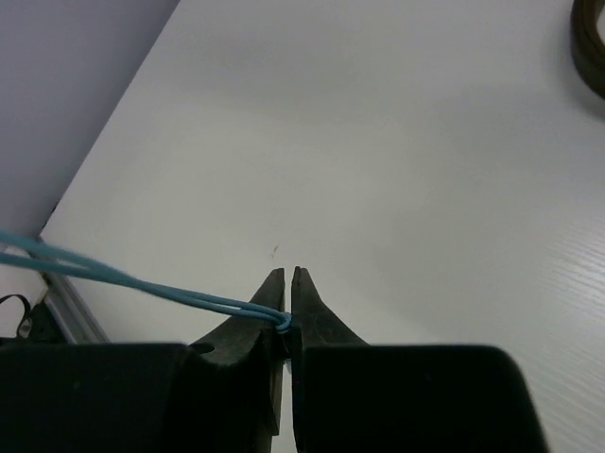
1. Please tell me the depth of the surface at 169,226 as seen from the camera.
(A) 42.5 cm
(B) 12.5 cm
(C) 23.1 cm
A
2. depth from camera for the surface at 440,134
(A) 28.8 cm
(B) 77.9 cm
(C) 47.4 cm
A
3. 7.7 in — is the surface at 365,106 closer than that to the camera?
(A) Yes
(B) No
B
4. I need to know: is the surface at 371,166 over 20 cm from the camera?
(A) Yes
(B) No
A
